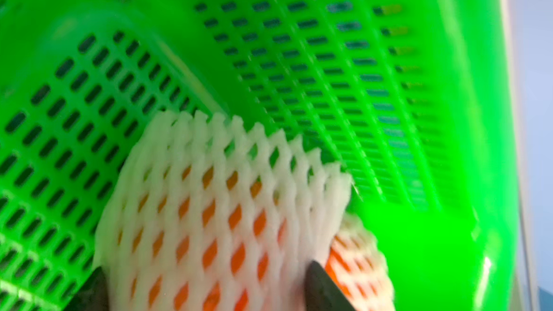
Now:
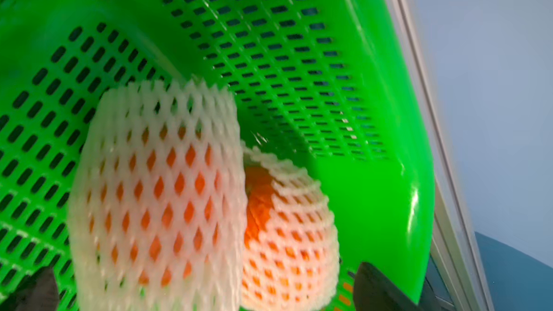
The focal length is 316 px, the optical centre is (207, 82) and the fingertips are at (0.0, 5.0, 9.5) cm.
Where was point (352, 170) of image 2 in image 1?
[410, 221]
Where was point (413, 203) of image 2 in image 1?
[486, 270]
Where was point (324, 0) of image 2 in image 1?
[415, 18]
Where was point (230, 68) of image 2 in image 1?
[271, 92]
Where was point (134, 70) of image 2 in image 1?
[156, 90]
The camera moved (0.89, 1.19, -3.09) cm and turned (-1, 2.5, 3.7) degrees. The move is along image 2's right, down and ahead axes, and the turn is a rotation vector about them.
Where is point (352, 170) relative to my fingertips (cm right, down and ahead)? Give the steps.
In image 1: (410, 221)
Lens distortion: small
Without the rotation = (410, 221) rotated by (1, -2.5, -3.7) degrees = (398, 198)
Shift in x = 398 - 352 = 46 px
Pixels from centre = 398 - 207 = 191 px
Depth = (focal length * move right - pixels from centre * move ahead) / shift = (316 * 0.89 - 191 * (-3.09)) / 46 = (281.24 - (-590.19)) / 46 = 871.43 / 46 = 18.9 cm
Right of the camera ~ 8.7 cm
Down from the camera ~ 4.9 cm
Offset = (right, down, depth) - fingertips = (8.7, 4.9, 18.9) - (0.0, 5.0, 9.5) = (8.7, -0.1, 9.4) cm
Between the fingers? no
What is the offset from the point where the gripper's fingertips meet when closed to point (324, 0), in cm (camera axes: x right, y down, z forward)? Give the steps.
In image 1: (415, 18)
Lens distortion: small
Without the rotation = (415, 18) rotated by (1, -2.5, -3.7) degrees = (392, 1)
Shift in x = 392 - 324 = 68 px
Pixels from centre = 392 - 207 = 185 px
Depth = (focal length * move right - pixels from centre * move ahead) / shift = (316 * 0.89 - 185 * (-3.09)) / 68 = (281.24 - (-571.65)) / 68 = 852.89 / 68 = 12.5 cm
Right of the camera ~ 4.7 cm
Down from the camera ~ -3.0 cm
Offset = (right, down, depth) - fingertips = (4.7, -3.0, 12.5) - (0.0, 5.0, 9.5) = (4.7, -8.0, 3.0) cm
Between the fingers? no
